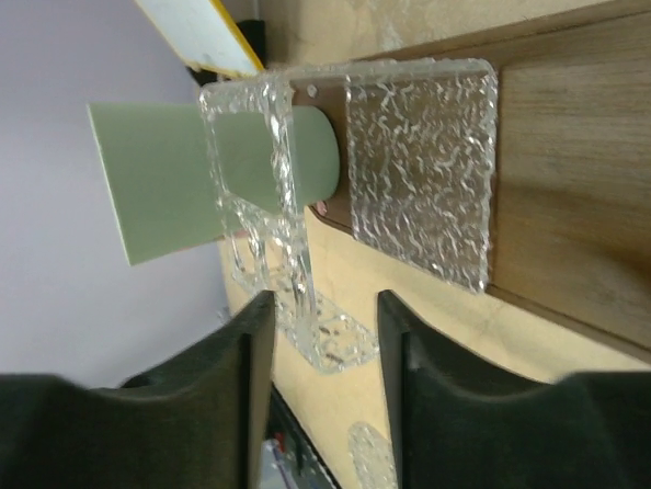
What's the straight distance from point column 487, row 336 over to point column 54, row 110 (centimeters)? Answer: 70.8 cm
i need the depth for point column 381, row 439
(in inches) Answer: That's 14.3 in.
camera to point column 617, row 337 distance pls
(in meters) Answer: Somewhere near 0.131 m.
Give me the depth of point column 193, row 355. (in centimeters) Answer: Somewhere near 8.8 cm.
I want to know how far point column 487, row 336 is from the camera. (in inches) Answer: That's 8.7 in.
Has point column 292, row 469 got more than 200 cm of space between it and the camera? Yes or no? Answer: No.
